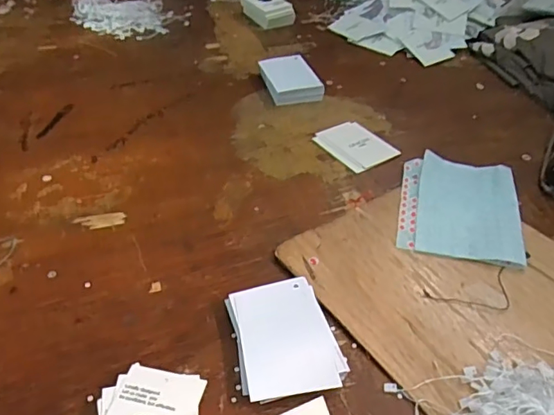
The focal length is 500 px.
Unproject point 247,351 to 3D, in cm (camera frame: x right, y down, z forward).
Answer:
(-2.4, 11.5, 40.3)

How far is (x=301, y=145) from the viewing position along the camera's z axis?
656mm

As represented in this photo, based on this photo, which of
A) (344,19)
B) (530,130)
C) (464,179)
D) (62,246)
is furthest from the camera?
(344,19)

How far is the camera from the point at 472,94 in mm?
762

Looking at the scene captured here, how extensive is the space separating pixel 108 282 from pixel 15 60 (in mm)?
528

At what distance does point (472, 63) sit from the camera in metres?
0.834

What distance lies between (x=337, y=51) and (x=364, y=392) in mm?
626

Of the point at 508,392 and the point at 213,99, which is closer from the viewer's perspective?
the point at 508,392

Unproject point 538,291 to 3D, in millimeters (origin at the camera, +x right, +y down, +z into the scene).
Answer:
(243, 79, 470)

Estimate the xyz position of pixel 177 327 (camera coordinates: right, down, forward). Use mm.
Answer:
(-88, 106, 445)

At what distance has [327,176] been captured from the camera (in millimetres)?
609

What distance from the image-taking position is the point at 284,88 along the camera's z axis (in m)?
0.729

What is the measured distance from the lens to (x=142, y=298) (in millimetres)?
467

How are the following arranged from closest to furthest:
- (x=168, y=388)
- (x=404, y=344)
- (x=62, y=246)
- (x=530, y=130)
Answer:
(x=168, y=388) → (x=404, y=344) → (x=62, y=246) → (x=530, y=130)

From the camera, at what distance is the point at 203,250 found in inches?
20.26

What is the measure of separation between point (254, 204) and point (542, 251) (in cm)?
30.2

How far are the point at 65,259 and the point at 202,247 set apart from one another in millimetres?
136

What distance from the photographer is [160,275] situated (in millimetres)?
489

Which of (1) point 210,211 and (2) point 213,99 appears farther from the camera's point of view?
(2) point 213,99

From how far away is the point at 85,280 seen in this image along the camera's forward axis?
0.484m

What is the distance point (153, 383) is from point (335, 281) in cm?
18.8

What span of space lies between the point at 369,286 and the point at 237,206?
178 millimetres

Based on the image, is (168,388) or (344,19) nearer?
(168,388)
